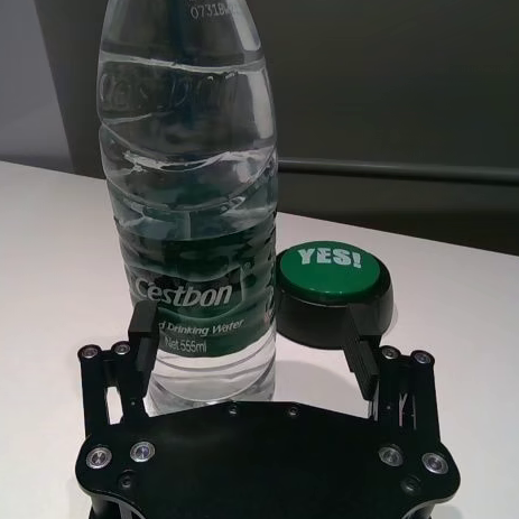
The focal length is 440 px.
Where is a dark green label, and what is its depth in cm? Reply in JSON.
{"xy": [211, 286], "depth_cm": 15.7}
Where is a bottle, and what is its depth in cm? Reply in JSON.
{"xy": [186, 110], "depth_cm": 12.8}
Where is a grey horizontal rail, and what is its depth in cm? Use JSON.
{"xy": [321, 166], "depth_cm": 64.1}
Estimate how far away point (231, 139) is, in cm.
13.4
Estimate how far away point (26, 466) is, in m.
0.21
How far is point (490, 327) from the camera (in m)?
0.28
